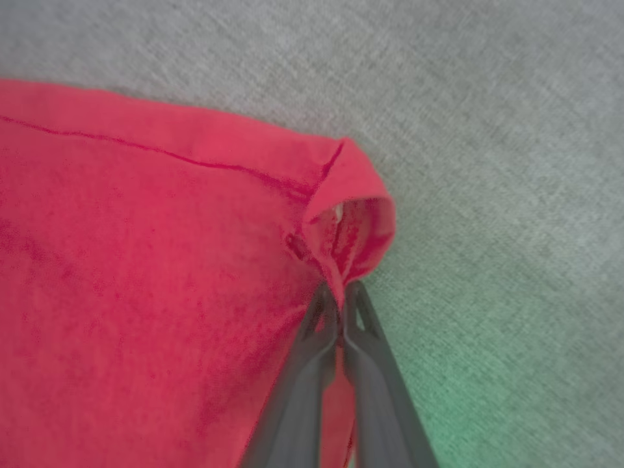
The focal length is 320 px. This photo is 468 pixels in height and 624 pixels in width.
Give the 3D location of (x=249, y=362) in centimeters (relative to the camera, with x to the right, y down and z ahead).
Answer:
(-2.1, 4.4, 11.2)

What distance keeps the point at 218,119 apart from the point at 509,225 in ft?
0.360

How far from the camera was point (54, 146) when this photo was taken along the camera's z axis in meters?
0.115

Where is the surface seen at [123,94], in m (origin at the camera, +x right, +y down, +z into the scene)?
(-0.064, -0.047, 0.111)

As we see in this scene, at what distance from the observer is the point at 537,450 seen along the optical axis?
4.59 inches

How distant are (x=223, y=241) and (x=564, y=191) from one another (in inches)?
5.01

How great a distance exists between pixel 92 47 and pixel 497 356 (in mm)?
180

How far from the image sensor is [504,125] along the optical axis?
0.113 metres

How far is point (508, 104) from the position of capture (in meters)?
0.113

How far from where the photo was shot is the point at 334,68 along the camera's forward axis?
11.1 centimetres

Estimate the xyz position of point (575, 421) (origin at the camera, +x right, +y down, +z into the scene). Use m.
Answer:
(0.103, 0.074, 0.117)

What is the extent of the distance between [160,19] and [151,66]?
0.66 inches

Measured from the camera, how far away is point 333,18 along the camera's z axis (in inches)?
4.39

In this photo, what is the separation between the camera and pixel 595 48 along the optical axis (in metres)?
0.115

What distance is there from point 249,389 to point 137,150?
3.57 inches

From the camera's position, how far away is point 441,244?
113mm

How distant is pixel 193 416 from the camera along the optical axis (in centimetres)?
11.3

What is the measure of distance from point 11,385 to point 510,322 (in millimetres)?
180
